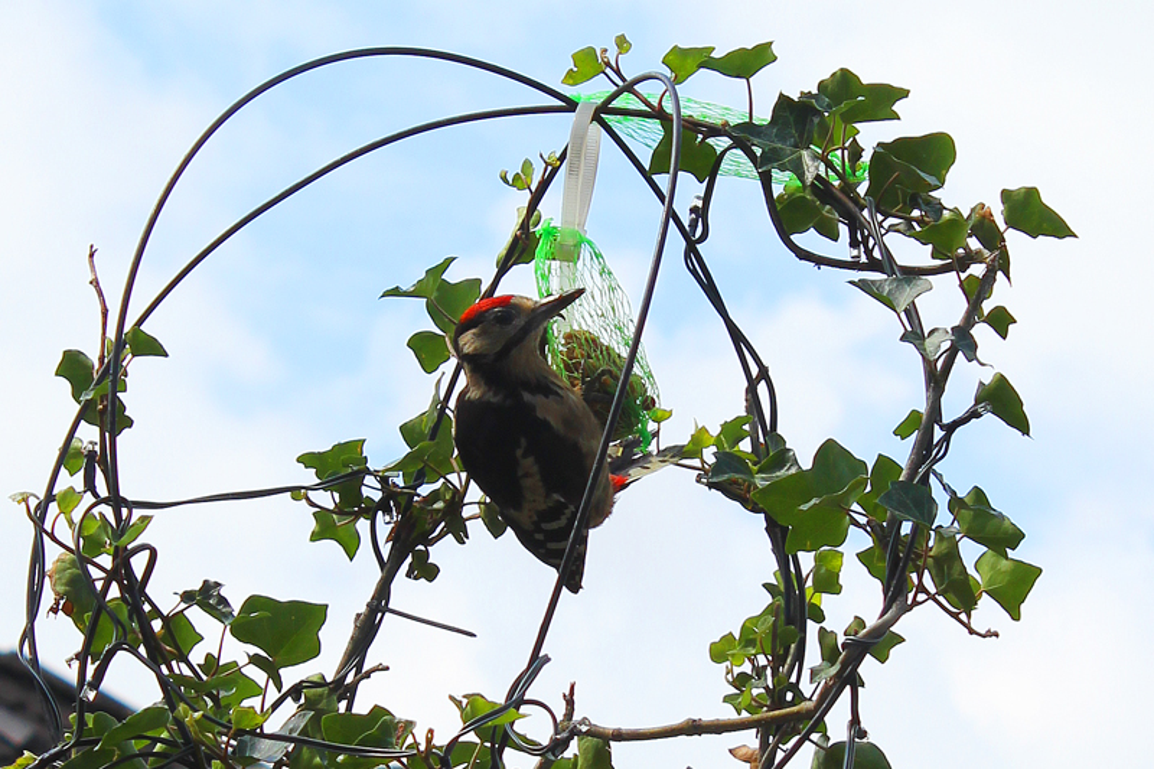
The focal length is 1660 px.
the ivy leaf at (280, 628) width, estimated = 40 millimetres
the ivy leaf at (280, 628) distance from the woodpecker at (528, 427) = 257 millimetres
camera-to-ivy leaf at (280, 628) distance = 772 millimetres
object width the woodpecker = 80 millimetres
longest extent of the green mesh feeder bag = 201 millimetres
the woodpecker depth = 987 millimetres
